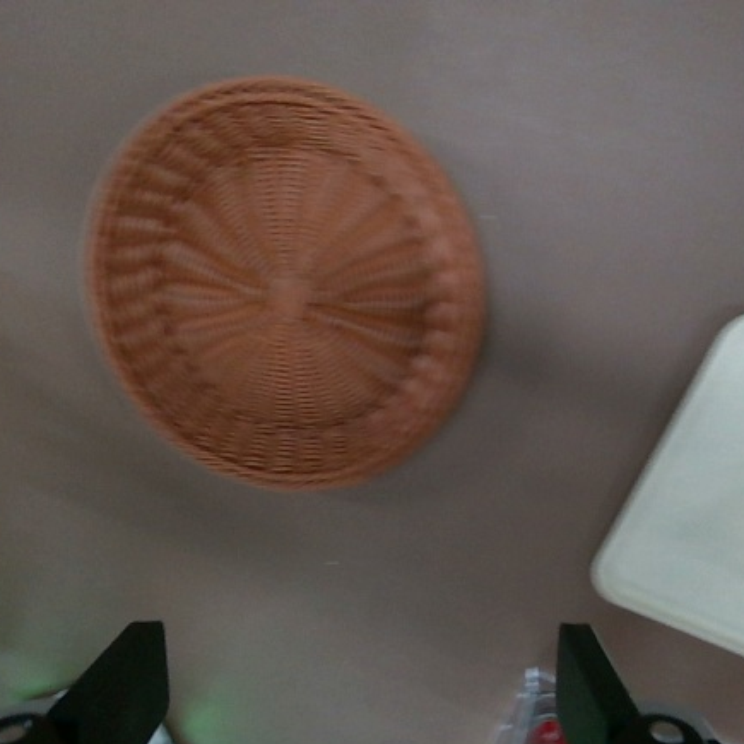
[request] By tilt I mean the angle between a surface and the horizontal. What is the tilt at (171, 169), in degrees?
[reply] Roughly 52°
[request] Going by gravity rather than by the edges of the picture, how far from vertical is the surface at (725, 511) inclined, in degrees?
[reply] Roughly 89°
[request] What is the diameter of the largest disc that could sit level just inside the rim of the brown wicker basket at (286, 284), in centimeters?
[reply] Roughly 27.5 cm
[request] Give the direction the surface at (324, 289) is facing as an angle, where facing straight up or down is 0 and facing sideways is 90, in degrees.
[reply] Roughly 2°
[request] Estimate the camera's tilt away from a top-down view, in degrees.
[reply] Roughly 20°
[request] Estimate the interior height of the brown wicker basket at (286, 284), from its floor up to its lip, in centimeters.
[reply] Roughly 4.3 cm
